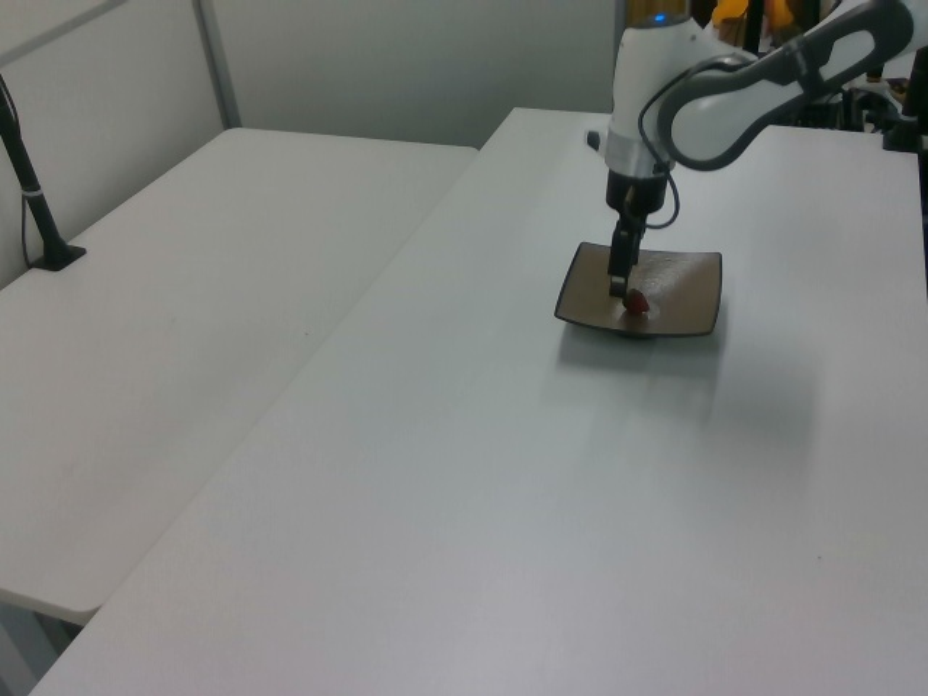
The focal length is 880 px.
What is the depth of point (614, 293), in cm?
116.8
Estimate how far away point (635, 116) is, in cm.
104.4
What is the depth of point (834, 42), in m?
0.860
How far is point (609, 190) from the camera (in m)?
1.125
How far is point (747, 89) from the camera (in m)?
0.903
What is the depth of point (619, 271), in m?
1.126
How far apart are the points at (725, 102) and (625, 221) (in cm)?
24.0
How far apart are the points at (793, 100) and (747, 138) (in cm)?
5.8
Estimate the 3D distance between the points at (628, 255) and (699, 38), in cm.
26.7
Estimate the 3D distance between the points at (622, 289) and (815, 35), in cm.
39.7
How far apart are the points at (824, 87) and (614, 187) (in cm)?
29.4
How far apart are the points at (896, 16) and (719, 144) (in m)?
0.196
